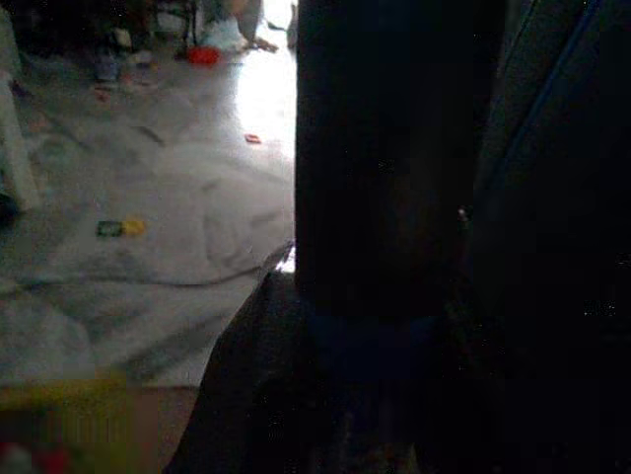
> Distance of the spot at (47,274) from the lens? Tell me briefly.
About 1.057 meters from the camera.
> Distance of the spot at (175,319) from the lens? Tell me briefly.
About 1.037 meters from the camera.
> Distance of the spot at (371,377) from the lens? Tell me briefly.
About 0.066 meters from the camera.
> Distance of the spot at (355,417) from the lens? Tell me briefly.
About 0.068 meters from the camera.
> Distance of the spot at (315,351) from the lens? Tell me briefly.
About 0.065 meters from the camera.
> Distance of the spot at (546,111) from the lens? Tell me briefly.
About 0.628 meters from the camera.
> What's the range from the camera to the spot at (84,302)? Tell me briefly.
Roughly 1.014 meters from the viewpoint.
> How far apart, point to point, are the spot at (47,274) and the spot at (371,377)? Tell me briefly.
Roughly 1.229 meters in a straight line.
